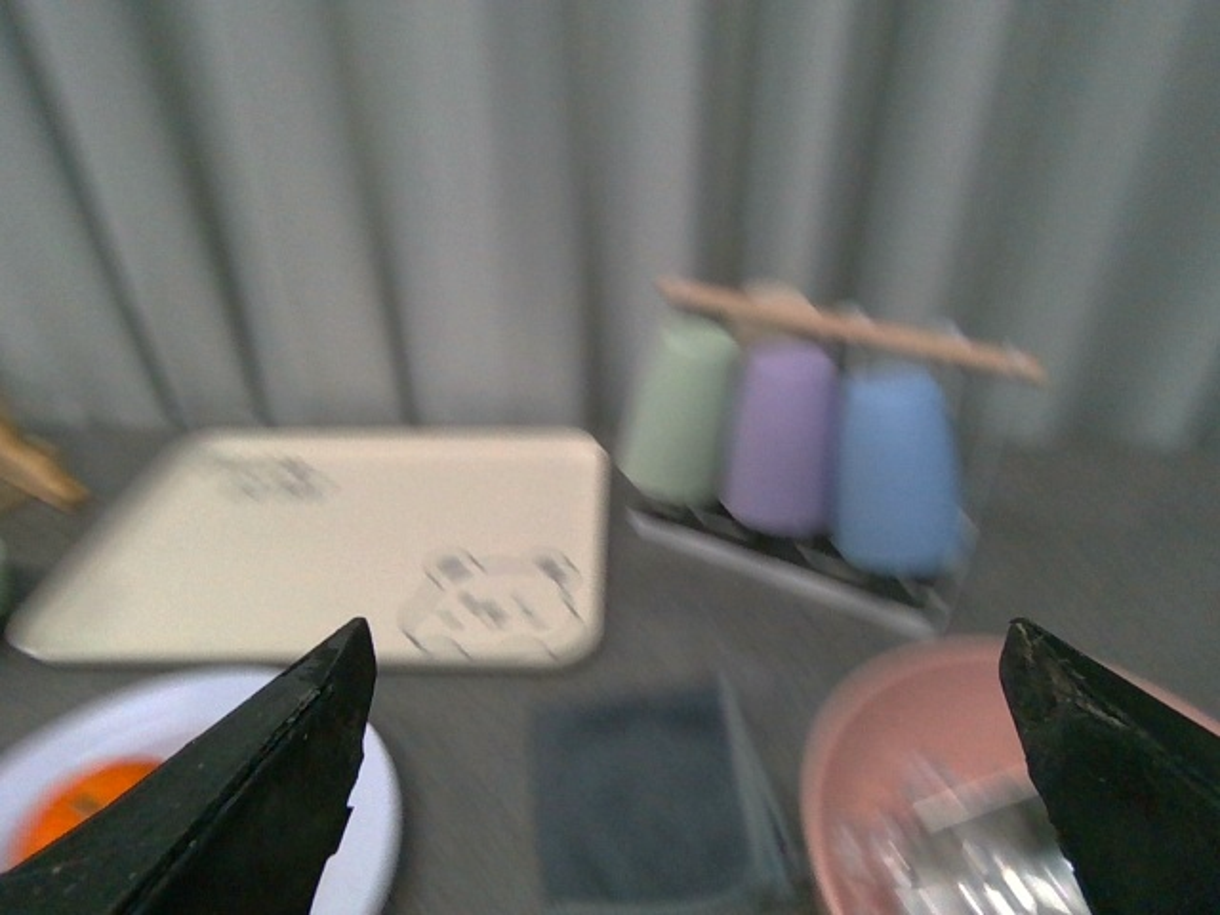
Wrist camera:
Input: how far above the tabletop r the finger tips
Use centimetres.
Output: About 29.1 centimeters
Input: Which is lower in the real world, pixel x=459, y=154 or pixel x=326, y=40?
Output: Pixel x=459, y=154
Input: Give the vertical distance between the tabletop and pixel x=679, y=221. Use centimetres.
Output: About 19.5 centimeters
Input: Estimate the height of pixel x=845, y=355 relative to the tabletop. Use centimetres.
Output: About 15.3 centimeters
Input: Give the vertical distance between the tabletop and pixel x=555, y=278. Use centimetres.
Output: About 14.8 centimeters
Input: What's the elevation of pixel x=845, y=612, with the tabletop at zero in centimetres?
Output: About 0.0 centimeters
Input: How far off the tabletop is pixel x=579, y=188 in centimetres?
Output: About 22.0 centimeters
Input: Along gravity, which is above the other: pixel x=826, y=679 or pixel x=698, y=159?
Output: Pixel x=698, y=159
